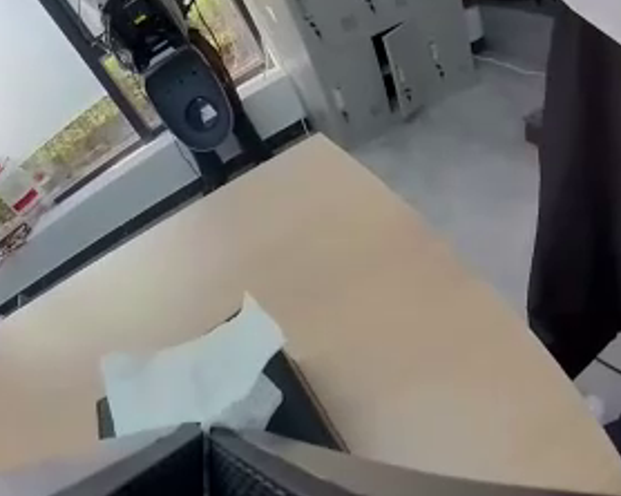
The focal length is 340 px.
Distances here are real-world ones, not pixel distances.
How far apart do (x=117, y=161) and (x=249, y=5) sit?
4.157 feet

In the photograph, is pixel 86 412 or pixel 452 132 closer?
pixel 86 412

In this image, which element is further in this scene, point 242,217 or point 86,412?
point 242,217

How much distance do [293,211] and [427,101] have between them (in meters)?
1.76

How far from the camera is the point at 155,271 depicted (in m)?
0.35

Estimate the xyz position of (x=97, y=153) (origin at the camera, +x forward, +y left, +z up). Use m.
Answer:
(1.912, 1.388, 0.674)

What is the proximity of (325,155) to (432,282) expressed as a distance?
21.5 centimetres

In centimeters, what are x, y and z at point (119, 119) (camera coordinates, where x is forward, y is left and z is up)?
(186.0, 117.8, 86.3)

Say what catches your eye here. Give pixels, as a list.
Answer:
- tissue (186, 372)

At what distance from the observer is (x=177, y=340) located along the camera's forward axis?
0.27 m

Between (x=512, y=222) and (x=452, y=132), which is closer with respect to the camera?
(x=512, y=222)

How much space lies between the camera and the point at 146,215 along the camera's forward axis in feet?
6.57

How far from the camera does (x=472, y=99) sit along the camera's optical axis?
1775 millimetres

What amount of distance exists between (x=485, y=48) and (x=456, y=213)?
4.242 feet

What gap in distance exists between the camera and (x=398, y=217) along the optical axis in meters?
0.30

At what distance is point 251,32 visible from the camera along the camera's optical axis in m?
1.93

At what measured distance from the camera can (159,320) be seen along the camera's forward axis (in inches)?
11.59

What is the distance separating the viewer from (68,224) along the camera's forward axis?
1.80 metres
